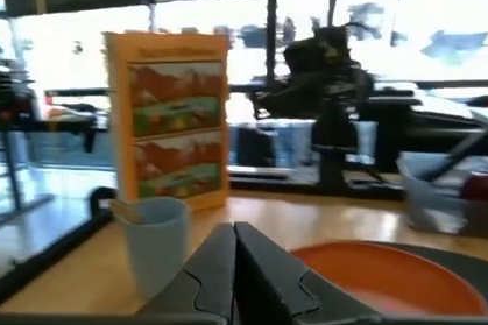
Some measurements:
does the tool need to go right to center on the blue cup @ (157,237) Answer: nope
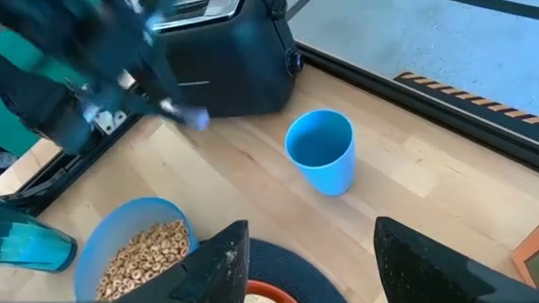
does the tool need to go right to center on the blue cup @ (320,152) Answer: yep
